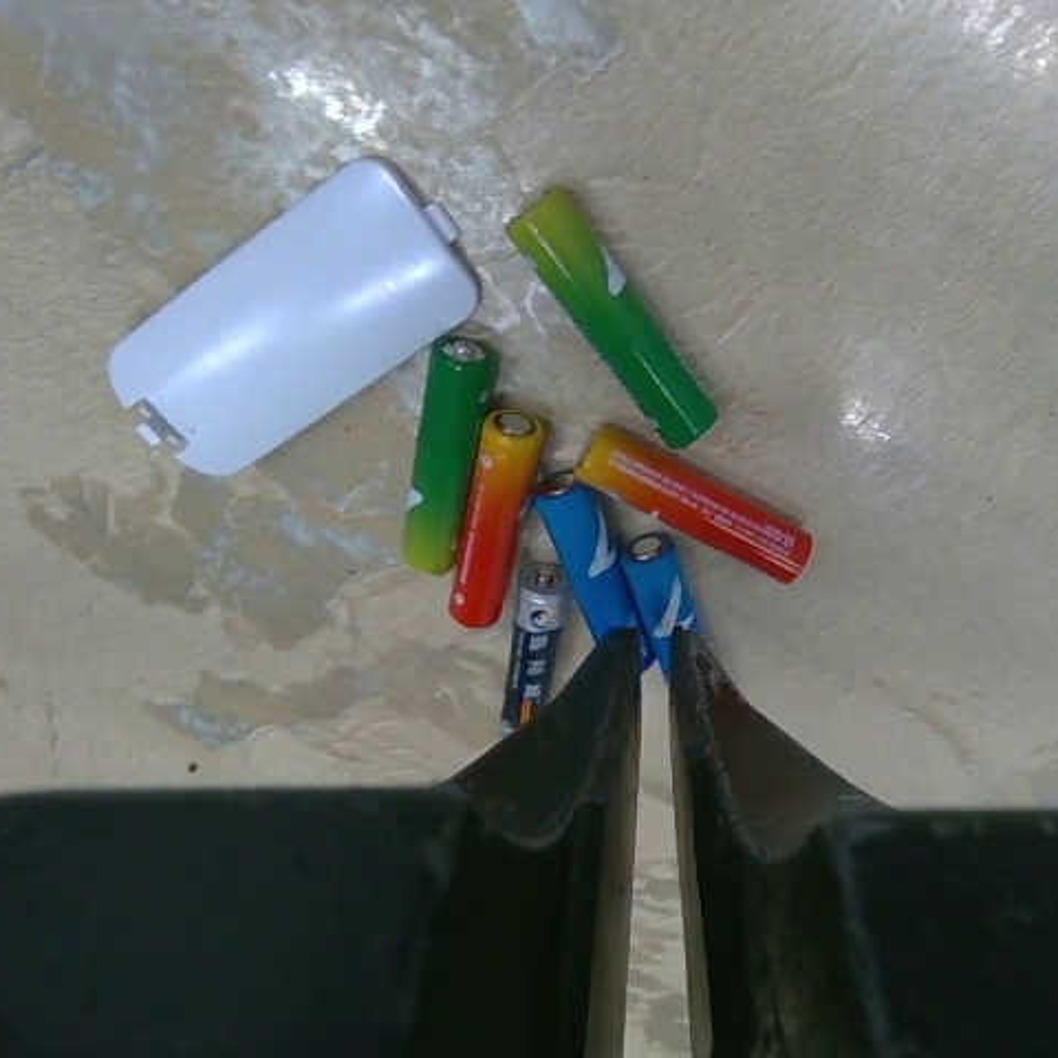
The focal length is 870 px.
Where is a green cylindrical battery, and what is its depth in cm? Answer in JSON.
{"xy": [552, 232], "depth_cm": 12.2}
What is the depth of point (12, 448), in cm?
15.9
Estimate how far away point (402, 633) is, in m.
0.179
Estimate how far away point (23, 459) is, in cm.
16.0
